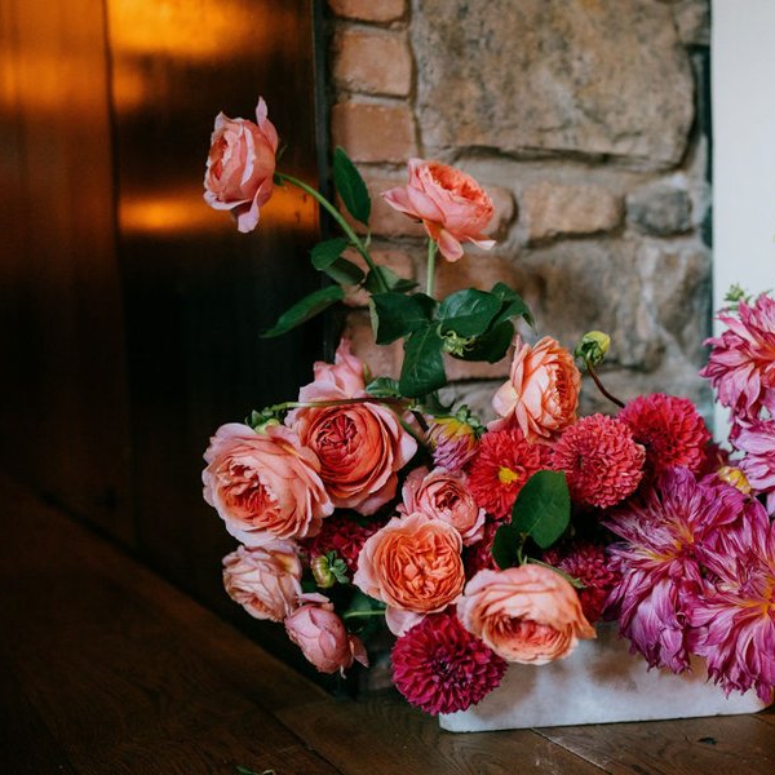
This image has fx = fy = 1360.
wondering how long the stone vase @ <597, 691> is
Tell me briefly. Around 22.4 centimetres, longest side.
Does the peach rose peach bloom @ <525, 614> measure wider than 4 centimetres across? yes
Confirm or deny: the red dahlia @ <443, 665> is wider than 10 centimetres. no
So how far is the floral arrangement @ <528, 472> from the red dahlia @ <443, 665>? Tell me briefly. approx 14.0 centimetres
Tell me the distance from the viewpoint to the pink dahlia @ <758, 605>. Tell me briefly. Depth: 88.4 centimetres.
